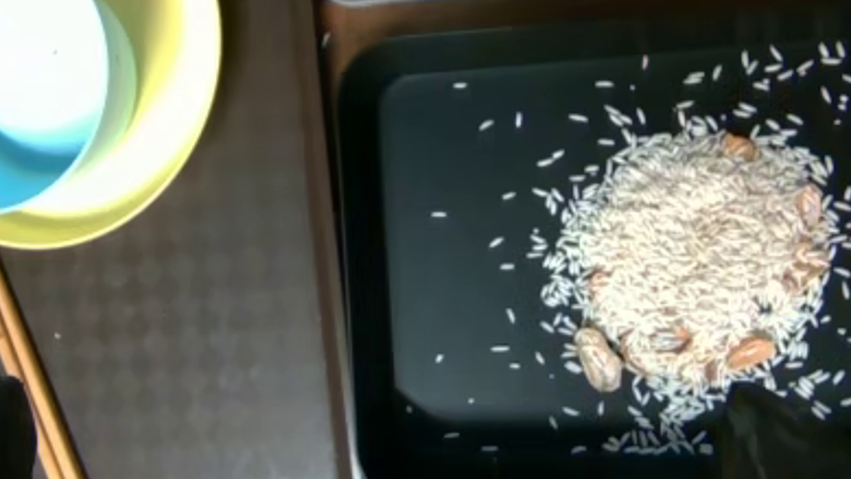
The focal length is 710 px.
[request] How far away from the fingertips is the chopstick near 9,331?
[reply] About 31.2 centimetres.
